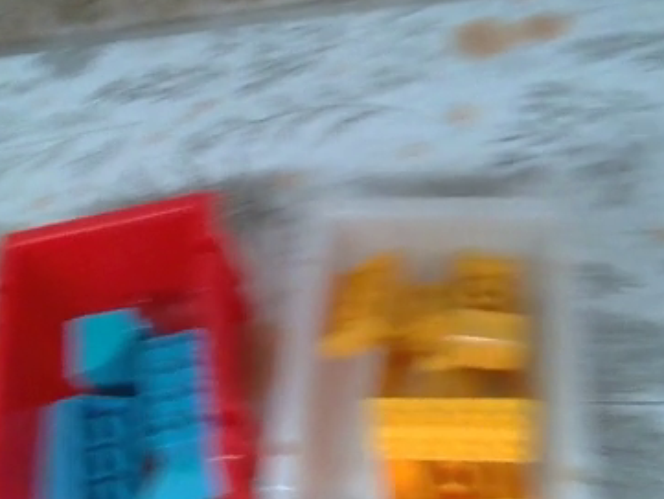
Estimate the distance from the camera to the surface at column 541, row 380. No need to be exact. Tell me briefly. -> Estimated at 30 cm.
Estimate the distance from the camera to the surface at column 497, row 54. No need to be exact. Tell me briefly. -> Estimated at 49 cm.
Estimate the distance from the camera to the surface at column 659, row 435. No need to be exact. Tell me briefly. -> Estimated at 34 cm.
Estimate the distance from the camera to the surface at column 324, row 468. No need to be exact. Tell me briefly. -> Estimated at 34 cm.
Estimate the distance from the camera to the surface at column 17, row 142. No need to be exact. Tell me briefly. -> Estimated at 52 cm.
Estimate the distance from the camera to the surface at column 385, row 28. No need to be exact. Tell me briefly. -> Estimated at 52 cm.
Please estimate how far the surface at column 659, row 435 lies from the surface at column 497, row 54. No need to be exact. Tell me briefly. -> Close to 26 cm.
What distance separates the surface at column 24, row 56 from the surface at column 324, row 468? No need to be exact. Tell me briefly. -> approx 42 cm
